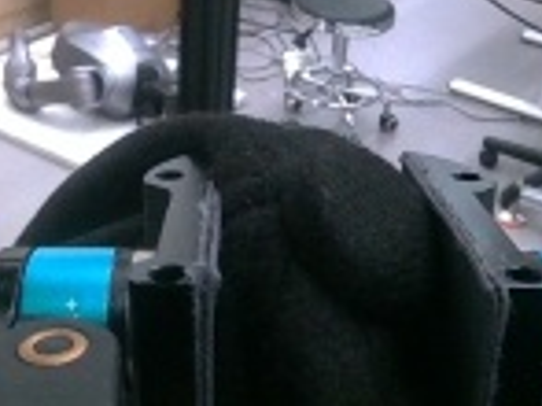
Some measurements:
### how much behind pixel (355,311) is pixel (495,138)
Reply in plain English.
The camera's distance to pixel (495,138) is greater than its distance to pixel (355,311) by 241 cm.

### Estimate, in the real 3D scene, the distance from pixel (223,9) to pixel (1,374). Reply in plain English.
Pixel (223,9) and pixel (1,374) sit about 137 cm from each other.

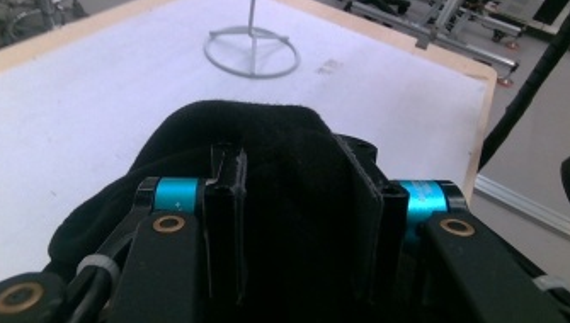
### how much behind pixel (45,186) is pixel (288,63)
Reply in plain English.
The camera's distance to pixel (288,63) is greater than its distance to pixel (45,186) by 22 cm.

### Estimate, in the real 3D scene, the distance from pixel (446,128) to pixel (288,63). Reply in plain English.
Pixel (446,128) and pixel (288,63) sit about 23 cm from each other.

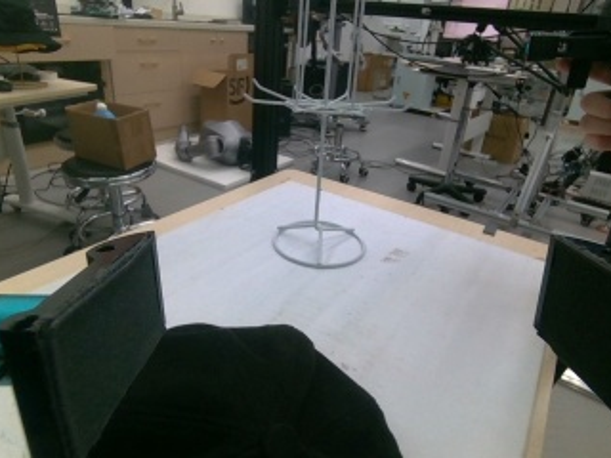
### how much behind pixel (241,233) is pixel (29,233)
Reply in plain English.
The camera's distance to pixel (29,233) is greater than its distance to pixel (241,233) by 117 cm.

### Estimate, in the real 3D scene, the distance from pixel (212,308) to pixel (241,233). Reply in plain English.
Pixel (212,308) and pixel (241,233) sit about 18 cm from each other.

